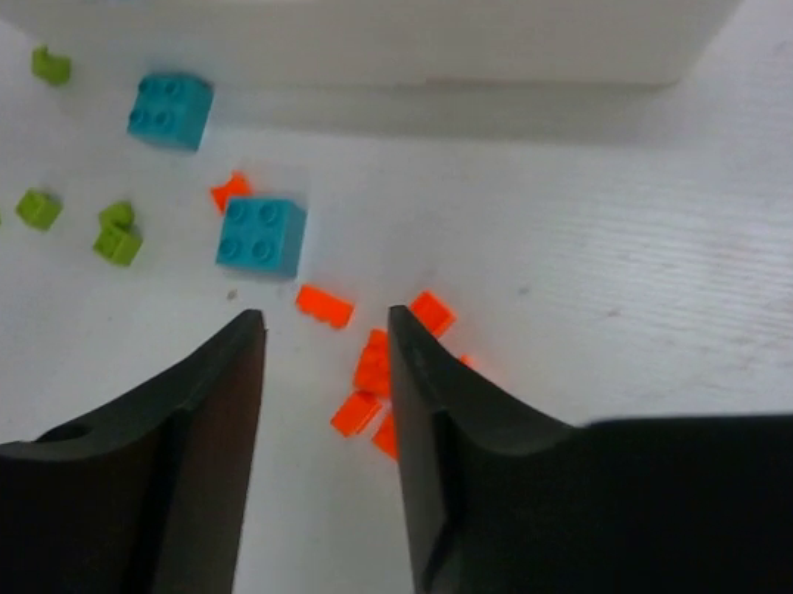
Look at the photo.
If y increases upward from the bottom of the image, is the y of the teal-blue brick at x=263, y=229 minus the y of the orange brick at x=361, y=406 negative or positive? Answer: positive
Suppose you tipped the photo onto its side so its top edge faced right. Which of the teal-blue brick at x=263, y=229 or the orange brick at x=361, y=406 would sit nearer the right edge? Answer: the teal-blue brick
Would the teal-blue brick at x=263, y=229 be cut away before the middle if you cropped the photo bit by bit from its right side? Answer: no
